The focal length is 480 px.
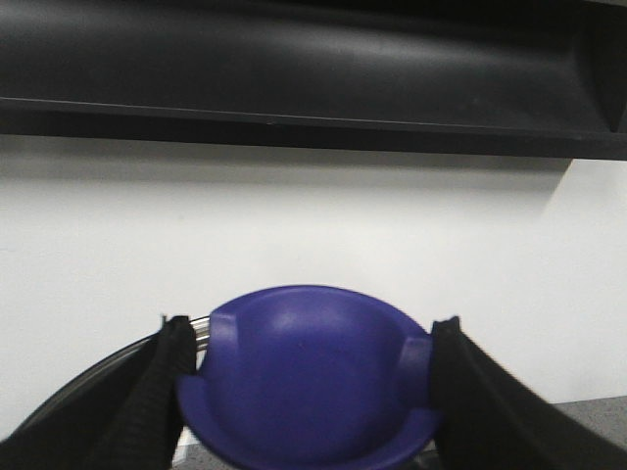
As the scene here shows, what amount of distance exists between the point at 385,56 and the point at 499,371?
1.023 feet

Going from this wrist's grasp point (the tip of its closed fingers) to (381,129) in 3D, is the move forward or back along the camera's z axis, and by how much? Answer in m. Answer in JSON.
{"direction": "forward", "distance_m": 0.221}

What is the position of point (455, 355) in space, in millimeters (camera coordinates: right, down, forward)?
(28, 28, 97)

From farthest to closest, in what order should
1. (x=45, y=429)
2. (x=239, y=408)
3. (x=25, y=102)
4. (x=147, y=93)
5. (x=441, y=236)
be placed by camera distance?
(x=441, y=236), (x=147, y=93), (x=25, y=102), (x=239, y=408), (x=45, y=429)

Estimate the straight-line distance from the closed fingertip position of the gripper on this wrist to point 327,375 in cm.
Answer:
0.7

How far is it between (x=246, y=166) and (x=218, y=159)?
0.023 m

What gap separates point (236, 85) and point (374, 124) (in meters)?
0.099

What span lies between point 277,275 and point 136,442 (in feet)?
1.159

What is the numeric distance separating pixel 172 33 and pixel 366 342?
0.926ft

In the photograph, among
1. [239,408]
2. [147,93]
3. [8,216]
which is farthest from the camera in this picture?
[8,216]

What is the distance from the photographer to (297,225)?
0.421 m

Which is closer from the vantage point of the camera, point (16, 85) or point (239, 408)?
point (239, 408)

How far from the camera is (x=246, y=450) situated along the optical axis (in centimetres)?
8.7

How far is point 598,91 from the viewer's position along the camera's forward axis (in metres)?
0.397

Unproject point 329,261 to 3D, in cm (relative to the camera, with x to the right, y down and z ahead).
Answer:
(1.4, 4.2, 43.9)

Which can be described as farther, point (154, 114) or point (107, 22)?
point (107, 22)

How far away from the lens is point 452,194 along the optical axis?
44.8 centimetres

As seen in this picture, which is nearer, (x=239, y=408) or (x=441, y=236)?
(x=239, y=408)

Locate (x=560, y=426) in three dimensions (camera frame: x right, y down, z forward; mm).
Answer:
(37, 32, 74)

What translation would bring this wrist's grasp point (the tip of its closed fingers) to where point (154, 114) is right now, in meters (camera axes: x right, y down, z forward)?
(-0.099, -0.096, 0.184)

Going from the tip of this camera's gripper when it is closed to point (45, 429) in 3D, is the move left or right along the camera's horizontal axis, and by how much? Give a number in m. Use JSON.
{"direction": "left", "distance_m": 0.036}

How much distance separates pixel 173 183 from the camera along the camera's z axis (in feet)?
1.260

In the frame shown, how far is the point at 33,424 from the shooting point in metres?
0.067

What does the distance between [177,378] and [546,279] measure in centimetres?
48.5

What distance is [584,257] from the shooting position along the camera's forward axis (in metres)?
0.504

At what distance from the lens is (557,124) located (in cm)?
38.7

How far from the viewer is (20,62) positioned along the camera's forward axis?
0.304m
